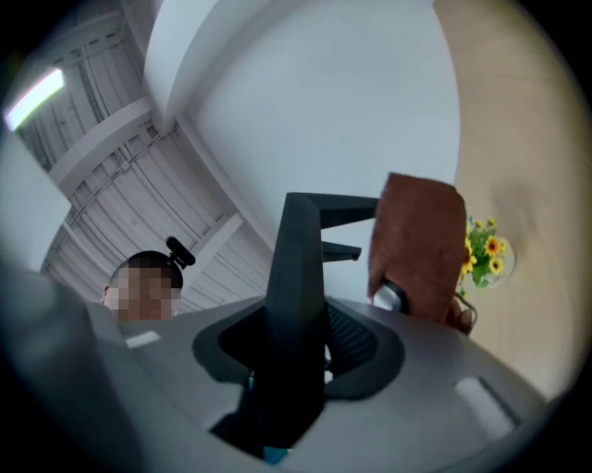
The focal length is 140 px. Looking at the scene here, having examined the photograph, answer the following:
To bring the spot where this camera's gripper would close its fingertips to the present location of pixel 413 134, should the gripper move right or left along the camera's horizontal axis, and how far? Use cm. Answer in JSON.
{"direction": "right", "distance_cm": 51.3}

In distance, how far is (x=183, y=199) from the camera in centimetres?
128.7

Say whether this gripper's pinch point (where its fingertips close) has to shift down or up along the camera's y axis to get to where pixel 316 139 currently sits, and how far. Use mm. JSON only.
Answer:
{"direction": "up", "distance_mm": 568}

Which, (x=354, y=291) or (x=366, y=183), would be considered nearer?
(x=366, y=183)

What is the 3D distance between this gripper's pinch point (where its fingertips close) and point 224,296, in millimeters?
2173

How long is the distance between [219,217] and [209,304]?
1204 millimetres

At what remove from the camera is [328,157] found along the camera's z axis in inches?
28.90

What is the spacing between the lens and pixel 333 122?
0.572 meters

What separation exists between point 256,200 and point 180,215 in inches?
35.51

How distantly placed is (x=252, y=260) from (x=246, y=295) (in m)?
0.605

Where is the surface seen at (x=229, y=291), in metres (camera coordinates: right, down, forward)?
(-1.013, 0.879, 1.856)

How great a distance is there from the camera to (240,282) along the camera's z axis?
6.594ft

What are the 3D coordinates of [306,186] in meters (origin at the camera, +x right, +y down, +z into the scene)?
(0.061, -0.334, 0.973)

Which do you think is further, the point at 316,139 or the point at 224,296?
the point at 224,296

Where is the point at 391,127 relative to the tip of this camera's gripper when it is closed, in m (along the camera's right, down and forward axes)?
(0.420, -0.520, 0.352)

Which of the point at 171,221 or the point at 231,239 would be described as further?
the point at 231,239

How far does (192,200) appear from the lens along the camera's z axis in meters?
1.374

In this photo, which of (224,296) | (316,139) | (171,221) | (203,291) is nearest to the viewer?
(316,139)

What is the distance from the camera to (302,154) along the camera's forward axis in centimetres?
79.6

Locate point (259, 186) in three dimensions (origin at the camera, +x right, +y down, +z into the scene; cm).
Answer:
(-35.3, -42.2, 121.1)

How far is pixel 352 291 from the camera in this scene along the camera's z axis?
205.6 centimetres

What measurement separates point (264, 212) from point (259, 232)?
1.050ft

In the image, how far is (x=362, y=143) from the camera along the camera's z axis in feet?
1.928

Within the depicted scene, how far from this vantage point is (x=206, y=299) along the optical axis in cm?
157.5

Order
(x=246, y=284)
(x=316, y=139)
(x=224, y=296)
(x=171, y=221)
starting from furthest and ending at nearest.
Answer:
1. (x=246, y=284)
2. (x=224, y=296)
3. (x=171, y=221)
4. (x=316, y=139)

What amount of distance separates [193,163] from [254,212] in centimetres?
91.2

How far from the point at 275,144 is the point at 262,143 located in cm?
10.9
